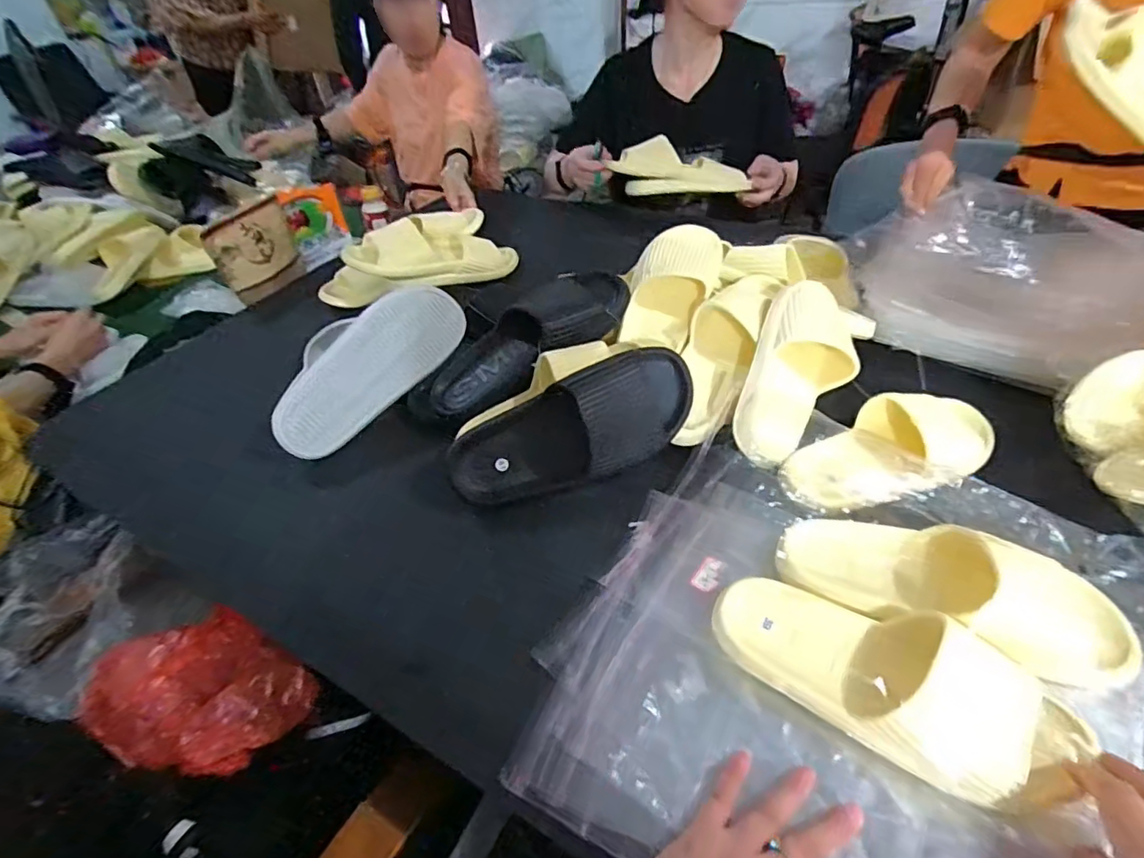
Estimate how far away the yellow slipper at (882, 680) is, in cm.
40.8
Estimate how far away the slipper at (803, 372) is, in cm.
61.1
